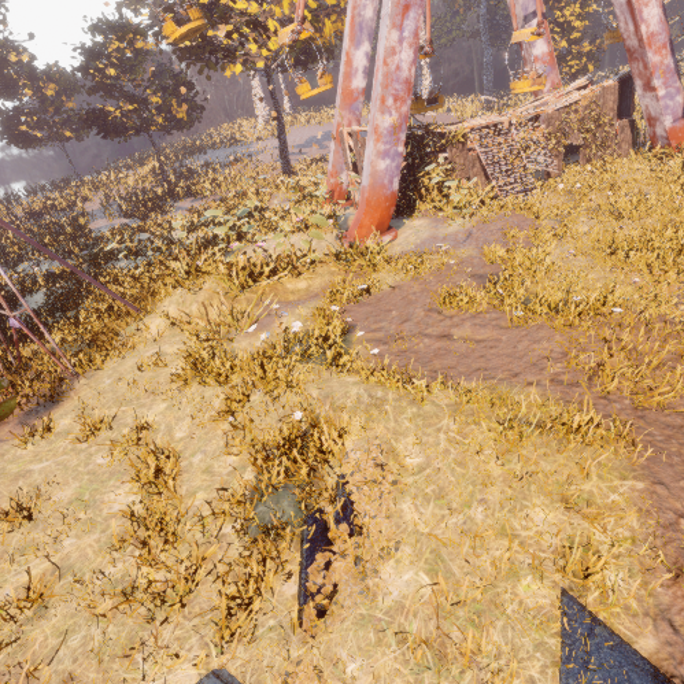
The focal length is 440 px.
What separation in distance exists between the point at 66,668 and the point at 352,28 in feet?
81.1

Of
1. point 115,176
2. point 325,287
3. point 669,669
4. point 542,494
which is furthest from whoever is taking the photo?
point 115,176

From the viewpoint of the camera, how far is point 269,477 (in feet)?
22.7

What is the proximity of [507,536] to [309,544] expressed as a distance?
2409mm

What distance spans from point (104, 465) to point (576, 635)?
805 centimetres

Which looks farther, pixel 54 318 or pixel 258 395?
pixel 54 318

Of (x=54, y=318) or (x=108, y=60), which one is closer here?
(x=54, y=318)

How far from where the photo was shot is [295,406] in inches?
303

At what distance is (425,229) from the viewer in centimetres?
1747

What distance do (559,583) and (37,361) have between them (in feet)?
46.4

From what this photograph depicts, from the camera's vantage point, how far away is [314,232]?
13.7 metres

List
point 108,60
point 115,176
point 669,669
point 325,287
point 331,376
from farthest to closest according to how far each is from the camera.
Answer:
point 115,176, point 108,60, point 325,287, point 331,376, point 669,669

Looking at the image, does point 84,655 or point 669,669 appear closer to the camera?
point 669,669

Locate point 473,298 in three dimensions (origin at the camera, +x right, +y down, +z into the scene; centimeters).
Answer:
(316, -105, 1018)

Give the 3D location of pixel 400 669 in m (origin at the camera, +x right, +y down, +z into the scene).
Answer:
(0.60, 3.21, 4.42)

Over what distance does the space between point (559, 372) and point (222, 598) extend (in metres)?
6.41

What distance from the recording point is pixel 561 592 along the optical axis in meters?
4.38

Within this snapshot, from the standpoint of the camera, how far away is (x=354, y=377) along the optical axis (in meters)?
8.50

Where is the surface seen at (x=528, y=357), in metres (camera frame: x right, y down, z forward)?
(3.70, 0.29, 8.41)

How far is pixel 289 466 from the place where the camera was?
656 centimetres

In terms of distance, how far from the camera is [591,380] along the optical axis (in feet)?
24.5

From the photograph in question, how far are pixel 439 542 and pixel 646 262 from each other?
10.1m

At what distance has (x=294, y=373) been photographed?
353 inches
